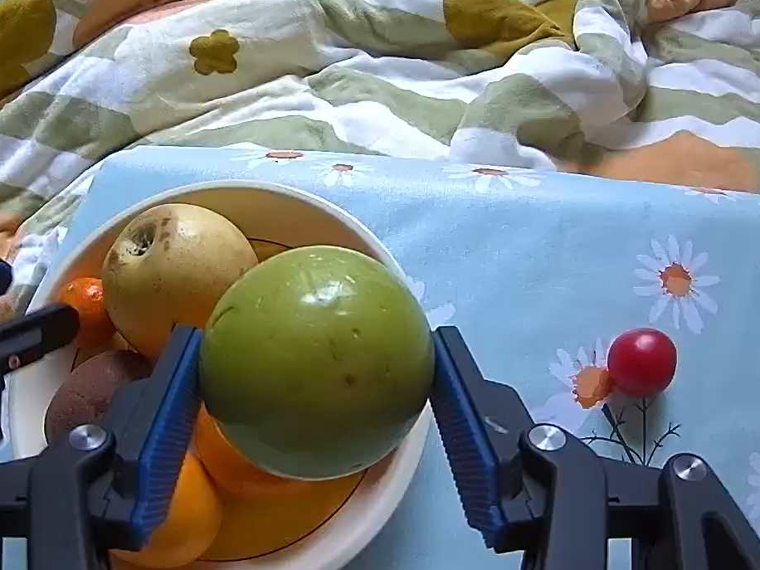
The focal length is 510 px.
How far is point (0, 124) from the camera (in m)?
0.628
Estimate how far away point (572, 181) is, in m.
0.267
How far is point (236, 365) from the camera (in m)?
0.099
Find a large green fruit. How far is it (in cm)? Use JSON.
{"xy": [318, 361], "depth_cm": 9.5}
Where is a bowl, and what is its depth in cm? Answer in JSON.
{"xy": [271, 215], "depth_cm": 25.0}
